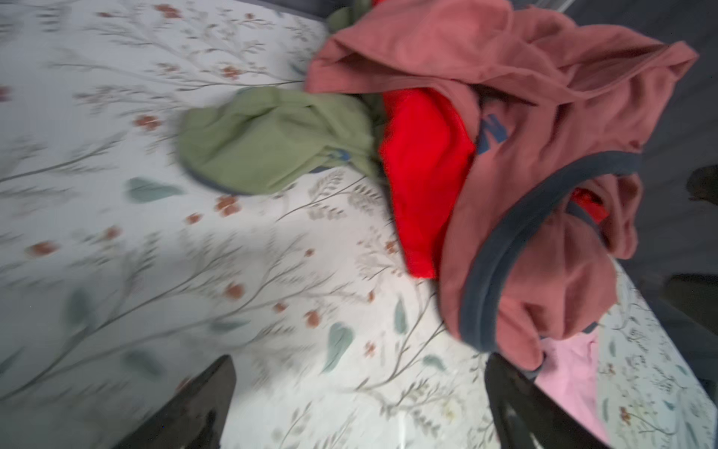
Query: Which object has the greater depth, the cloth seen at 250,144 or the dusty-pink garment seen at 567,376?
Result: dusty-pink garment
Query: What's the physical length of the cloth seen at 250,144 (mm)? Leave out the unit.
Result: 156
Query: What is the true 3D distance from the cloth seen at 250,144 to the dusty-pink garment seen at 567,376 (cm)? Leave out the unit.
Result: 34.7
